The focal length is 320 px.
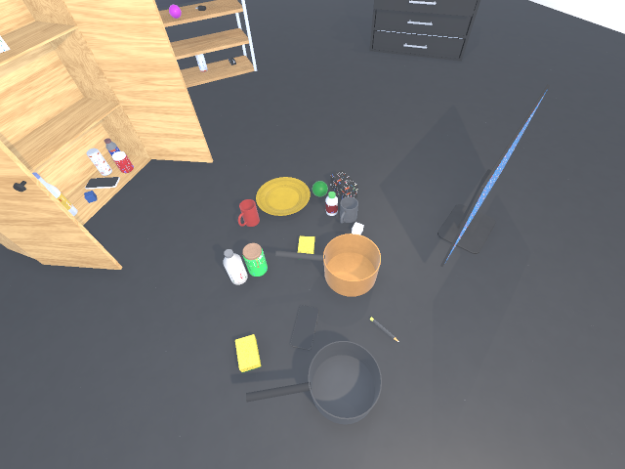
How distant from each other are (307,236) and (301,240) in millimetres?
30

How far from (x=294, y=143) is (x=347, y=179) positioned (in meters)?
0.462

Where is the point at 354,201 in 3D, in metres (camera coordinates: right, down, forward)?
(0.178, -0.137, 1.328)

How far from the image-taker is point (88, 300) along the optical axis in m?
1.171

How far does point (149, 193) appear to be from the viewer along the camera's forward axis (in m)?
1.509

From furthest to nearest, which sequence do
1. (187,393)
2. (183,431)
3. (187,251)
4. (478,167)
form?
1. (478,167)
2. (187,251)
3. (187,393)
4. (183,431)

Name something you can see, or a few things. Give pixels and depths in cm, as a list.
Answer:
- sponge [306,244]: 125.1 cm
- mug [349,214]: 130.3 cm
- monitor [481,220]: 131.1 cm

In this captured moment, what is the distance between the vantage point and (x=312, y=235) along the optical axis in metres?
1.311

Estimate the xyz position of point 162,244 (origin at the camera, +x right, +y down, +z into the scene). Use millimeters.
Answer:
(-624, 43, 1317)

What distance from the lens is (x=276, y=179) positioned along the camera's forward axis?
59.17 inches

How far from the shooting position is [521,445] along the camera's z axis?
846 millimetres

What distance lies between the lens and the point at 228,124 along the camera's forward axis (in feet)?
6.044

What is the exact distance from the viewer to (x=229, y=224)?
1371mm

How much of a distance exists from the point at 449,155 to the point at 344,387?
121.9 centimetres

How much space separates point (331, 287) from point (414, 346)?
1.101 feet

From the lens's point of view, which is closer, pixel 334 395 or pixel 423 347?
pixel 334 395

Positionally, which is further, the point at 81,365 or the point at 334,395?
the point at 81,365

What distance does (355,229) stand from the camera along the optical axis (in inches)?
50.28
